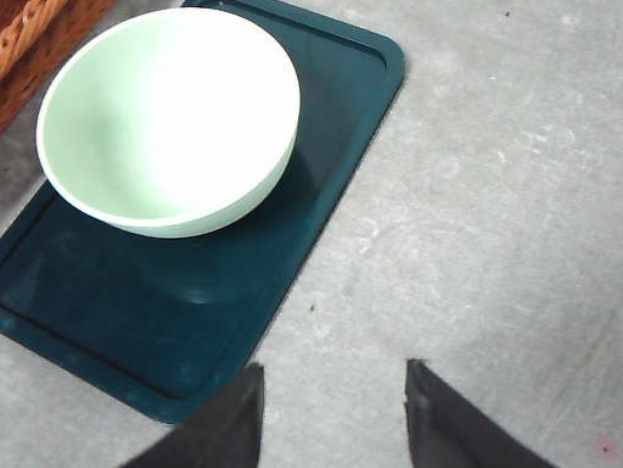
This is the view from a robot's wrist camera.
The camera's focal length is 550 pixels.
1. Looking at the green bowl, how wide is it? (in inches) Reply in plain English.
Edge to edge, the green bowl spans 5.1 inches.
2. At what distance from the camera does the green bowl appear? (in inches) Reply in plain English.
The z-distance from the camera to the green bowl is 13.1 inches.
